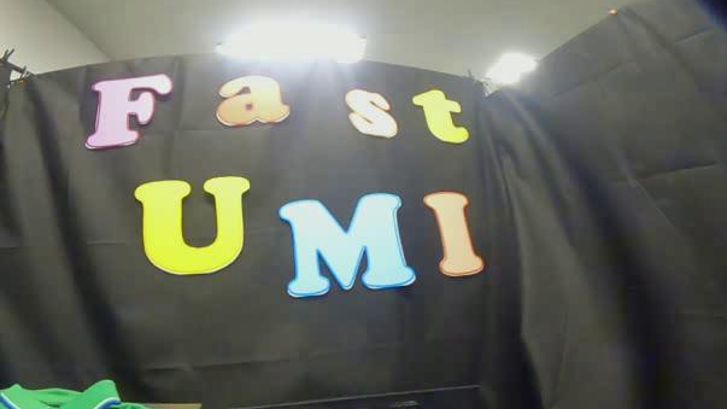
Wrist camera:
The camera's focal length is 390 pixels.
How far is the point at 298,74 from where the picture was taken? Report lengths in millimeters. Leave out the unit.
1350
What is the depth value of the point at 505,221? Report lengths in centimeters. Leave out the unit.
131.6
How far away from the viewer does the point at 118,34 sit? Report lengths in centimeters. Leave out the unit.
234.5
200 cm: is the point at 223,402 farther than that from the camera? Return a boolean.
false
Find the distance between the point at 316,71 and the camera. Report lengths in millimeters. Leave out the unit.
1371
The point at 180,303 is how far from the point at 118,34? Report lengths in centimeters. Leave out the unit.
266.2
